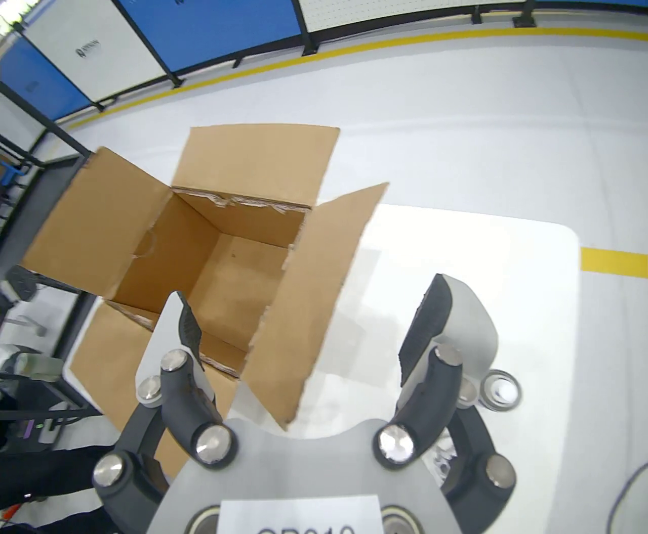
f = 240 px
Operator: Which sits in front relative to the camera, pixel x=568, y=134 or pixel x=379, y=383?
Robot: The nearer one is pixel x=379, y=383.
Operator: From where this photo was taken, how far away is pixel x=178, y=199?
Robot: Its depth is about 46.0 cm.
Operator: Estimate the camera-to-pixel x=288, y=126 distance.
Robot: Its depth is about 36.7 cm.
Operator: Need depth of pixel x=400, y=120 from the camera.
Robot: Approximately 139.4 cm.
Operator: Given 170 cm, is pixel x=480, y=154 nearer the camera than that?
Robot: Yes.
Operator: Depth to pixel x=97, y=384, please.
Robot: I'd estimate 31.2 cm.
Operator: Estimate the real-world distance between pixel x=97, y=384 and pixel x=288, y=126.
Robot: 44.9 cm
